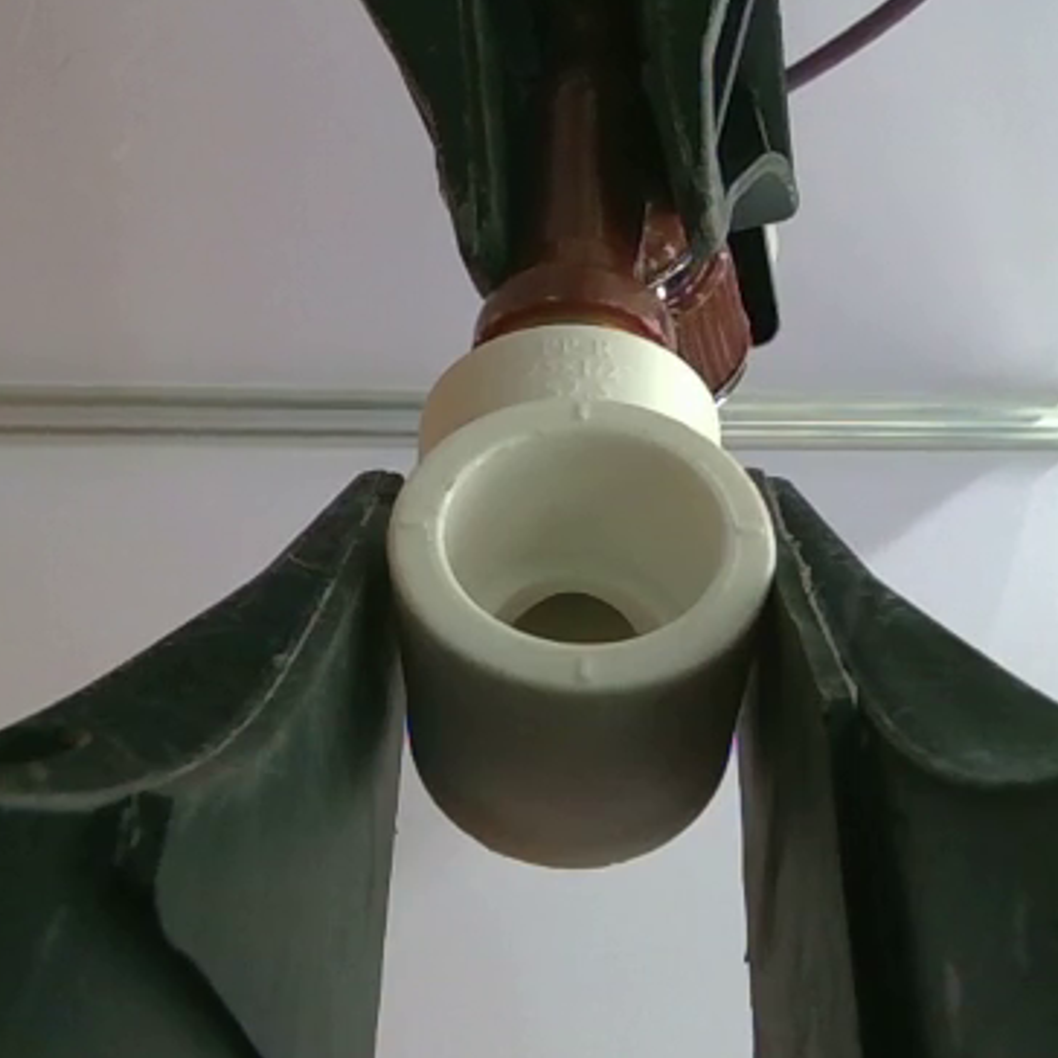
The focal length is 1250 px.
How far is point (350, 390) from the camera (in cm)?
90.8
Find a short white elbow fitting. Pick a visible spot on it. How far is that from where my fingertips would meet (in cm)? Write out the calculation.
Where the fingertips would meet: at (518, 521), depth ≈ 14.9 cm
Short white elbow fitting: at (585, 544), depth ≈ 13.7 cm
Ahead = object depth − fingertip depth = 13.7 − 14.9 = -1.2 cm
Right of the fingertips ≈ 0.8 cm
Down from the fingertips ≈ 0.1 cm
Total distance = √(ahead² + right² + down²) = √((-1.2)² + 0.8² + 0.1²) = 1.4 cm
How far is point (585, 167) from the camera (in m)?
0.182
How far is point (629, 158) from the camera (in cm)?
18.5
